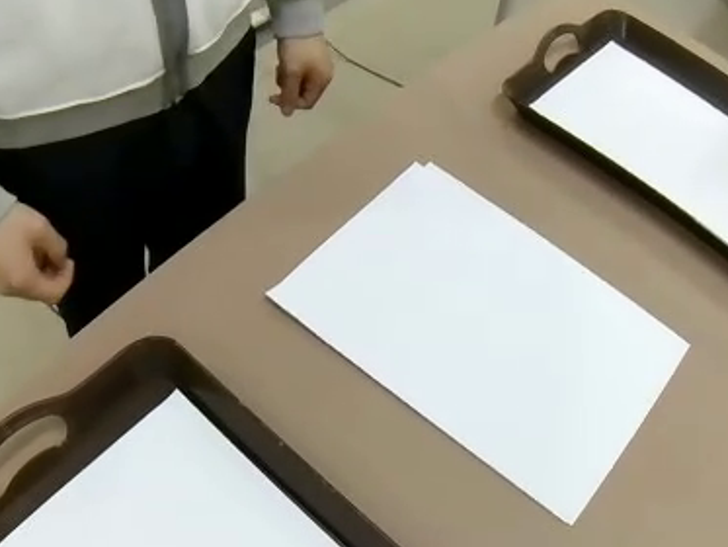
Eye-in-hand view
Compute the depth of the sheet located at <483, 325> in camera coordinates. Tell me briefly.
From the viewpoint of this photo, the sheet located at <483, 325> is 57.2 cm away.

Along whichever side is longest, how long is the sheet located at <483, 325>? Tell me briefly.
The true length of the sheet located at <483, 325>, not its pixel size, is 30.1 cm.

